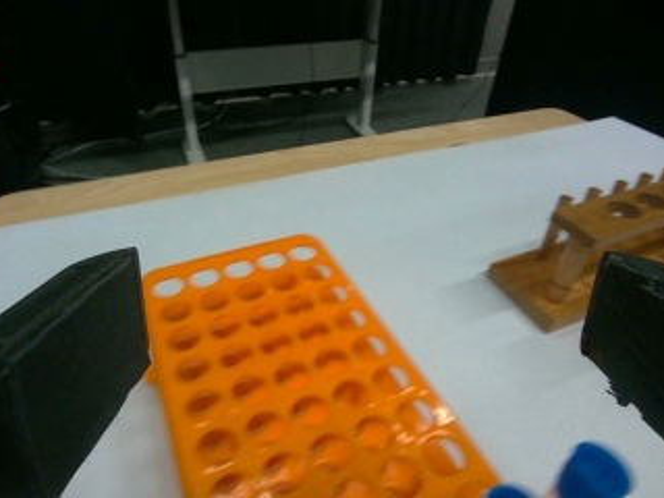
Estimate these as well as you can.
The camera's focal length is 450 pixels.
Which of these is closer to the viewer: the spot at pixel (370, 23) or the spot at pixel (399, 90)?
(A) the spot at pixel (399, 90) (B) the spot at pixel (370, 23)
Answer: B
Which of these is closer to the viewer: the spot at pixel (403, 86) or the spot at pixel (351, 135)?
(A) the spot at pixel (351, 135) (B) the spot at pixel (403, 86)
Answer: A
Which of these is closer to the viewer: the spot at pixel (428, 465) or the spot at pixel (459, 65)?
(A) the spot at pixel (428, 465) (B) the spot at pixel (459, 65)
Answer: A
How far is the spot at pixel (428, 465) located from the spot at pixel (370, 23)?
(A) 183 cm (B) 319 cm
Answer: A
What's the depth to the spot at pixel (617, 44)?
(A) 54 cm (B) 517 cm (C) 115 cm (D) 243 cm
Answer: C
